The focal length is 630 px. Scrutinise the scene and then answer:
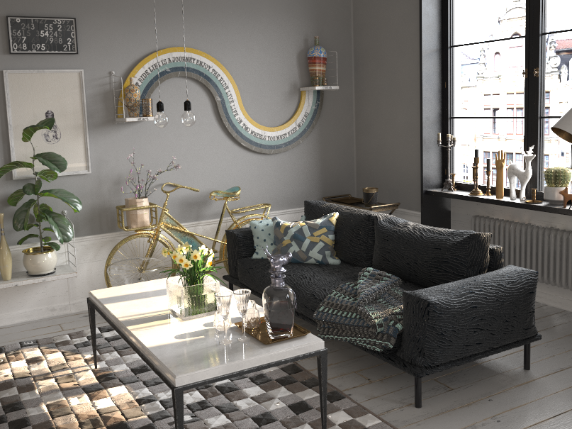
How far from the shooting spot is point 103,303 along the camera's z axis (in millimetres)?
3467

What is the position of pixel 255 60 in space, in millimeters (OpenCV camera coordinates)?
(-270, -1360, 5484)

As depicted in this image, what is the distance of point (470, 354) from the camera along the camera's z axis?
3.35 metres

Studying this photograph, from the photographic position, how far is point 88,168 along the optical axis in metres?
4.83

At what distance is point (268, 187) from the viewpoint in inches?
225

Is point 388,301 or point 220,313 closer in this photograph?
point 220,313

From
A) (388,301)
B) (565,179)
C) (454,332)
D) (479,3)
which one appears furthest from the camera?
(479,3)

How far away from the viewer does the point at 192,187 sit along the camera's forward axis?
5.33 metres

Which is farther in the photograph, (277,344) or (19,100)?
(19,100)

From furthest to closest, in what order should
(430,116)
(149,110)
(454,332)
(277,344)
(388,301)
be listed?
(430,116), (149,110), (388,301), (454,332), (277,344)

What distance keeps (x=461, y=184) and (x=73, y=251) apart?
321cm

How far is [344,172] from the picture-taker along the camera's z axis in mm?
6144

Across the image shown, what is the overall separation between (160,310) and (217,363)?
794 mm

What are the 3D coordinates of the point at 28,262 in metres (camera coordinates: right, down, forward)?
(-1.86, 0.35, 4.48)

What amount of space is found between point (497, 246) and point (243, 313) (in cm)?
174

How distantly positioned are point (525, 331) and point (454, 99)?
8.29ft

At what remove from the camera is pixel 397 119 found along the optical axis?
559 centimetres

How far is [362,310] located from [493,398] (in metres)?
0.80

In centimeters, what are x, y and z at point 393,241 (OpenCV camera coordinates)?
(69, 17, 407)

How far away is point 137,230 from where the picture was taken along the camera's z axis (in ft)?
16.1

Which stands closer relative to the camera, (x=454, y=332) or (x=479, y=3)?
(x=454, y=332)

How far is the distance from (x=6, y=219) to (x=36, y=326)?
2.72 ft

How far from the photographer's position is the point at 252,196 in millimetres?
5650
